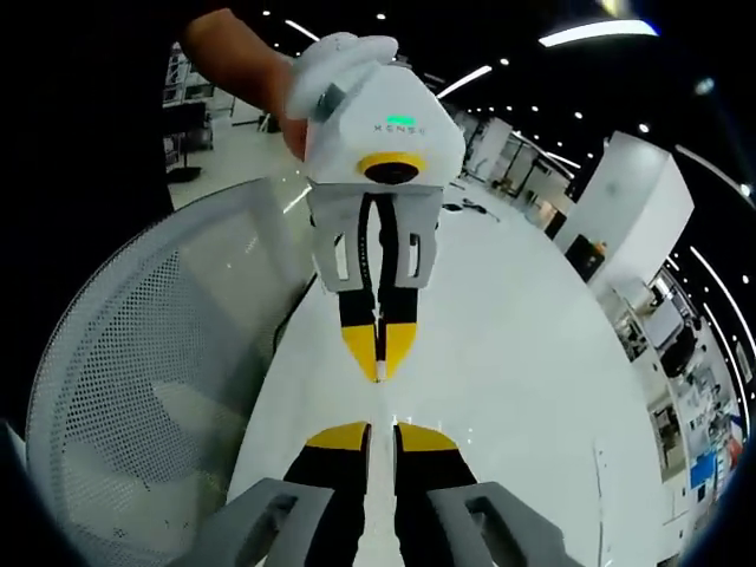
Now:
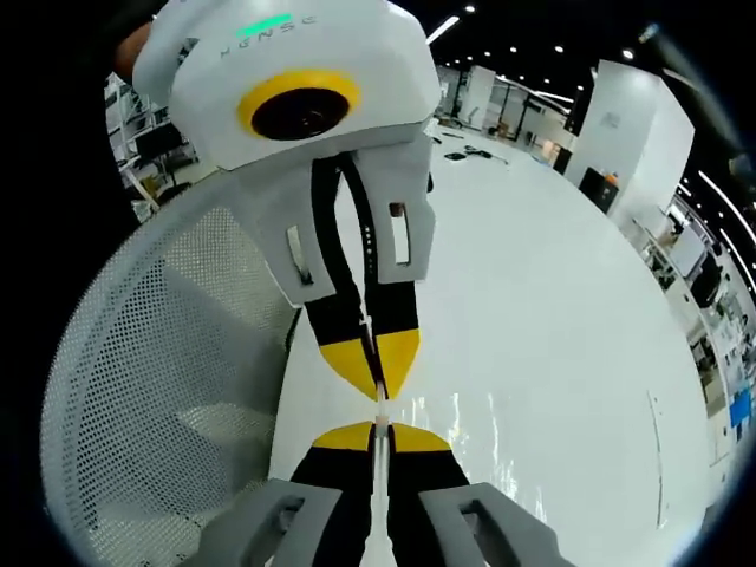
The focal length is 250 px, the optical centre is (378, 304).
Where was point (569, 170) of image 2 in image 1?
[560, 236]
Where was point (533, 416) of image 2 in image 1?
[474, 444]
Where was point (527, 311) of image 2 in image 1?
[484, 357]
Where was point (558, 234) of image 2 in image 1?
[530, 295]
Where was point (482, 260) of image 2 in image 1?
[453, 307]
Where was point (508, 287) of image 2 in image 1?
[471, 334]
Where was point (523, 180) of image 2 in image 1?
[511, 239]
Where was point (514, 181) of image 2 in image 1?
[501, 239]
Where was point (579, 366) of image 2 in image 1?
[524, 411]
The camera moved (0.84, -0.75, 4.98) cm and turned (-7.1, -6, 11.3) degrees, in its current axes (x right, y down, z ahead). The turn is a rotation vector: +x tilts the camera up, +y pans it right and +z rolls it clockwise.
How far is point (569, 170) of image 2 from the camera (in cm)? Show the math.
In image 1: (560, 236)
Lens distortion: too large to triangulate
Depth by eye ~ 189.1 cm
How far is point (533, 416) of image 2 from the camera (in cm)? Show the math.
In image 1: (474, 444)
Lens distortion: too large to triangulate
Depth by eye ~ 21.0 cm
